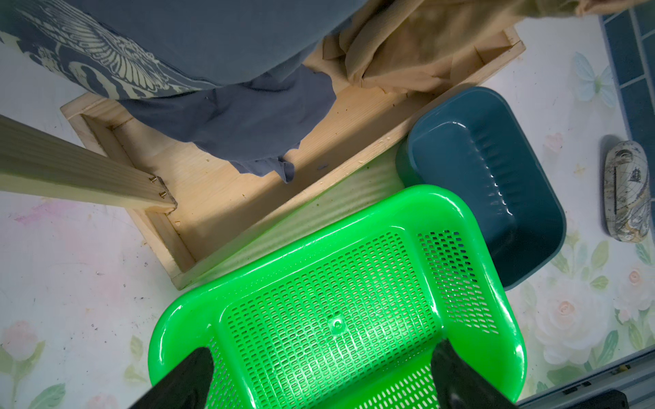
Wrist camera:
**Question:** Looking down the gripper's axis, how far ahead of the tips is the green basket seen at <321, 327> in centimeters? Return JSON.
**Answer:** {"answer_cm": 16.6}

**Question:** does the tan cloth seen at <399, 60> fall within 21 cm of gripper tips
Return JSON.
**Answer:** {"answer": false}

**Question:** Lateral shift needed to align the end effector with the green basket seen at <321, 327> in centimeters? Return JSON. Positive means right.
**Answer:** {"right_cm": 0.3}

